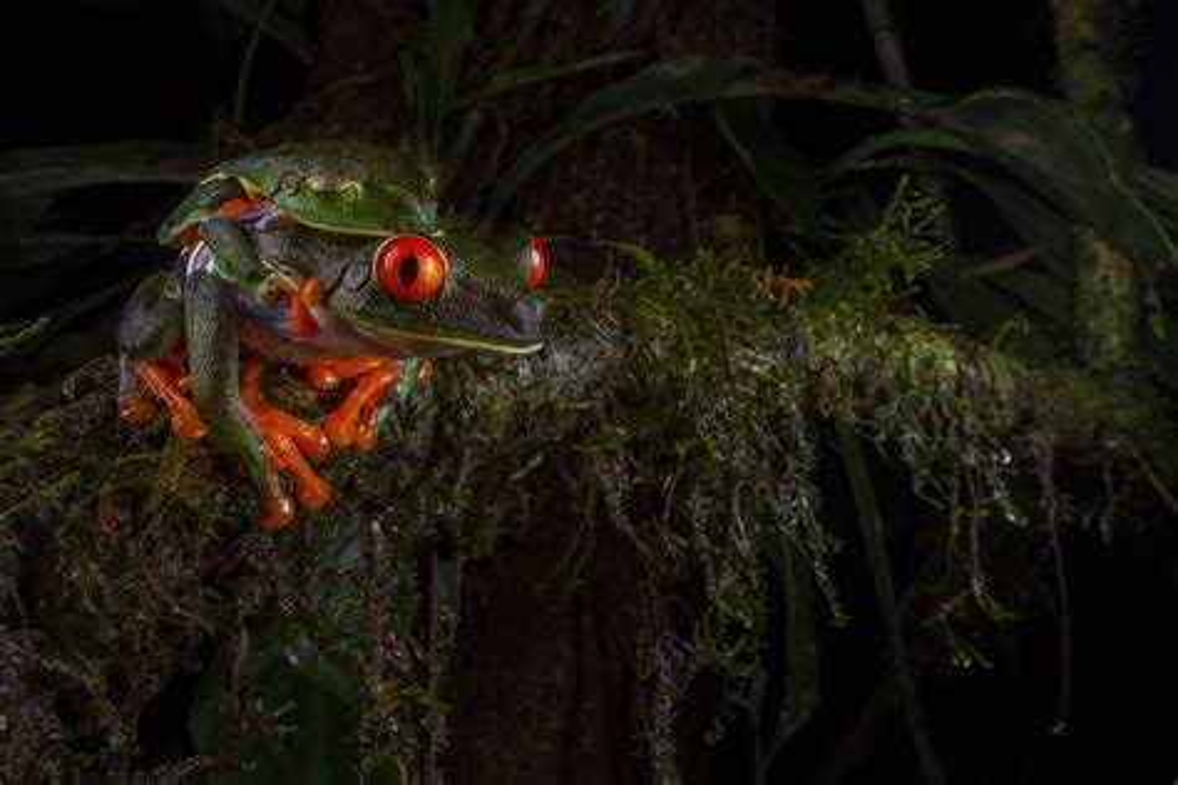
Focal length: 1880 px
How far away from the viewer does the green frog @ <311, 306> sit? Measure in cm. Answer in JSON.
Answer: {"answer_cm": 22.8}
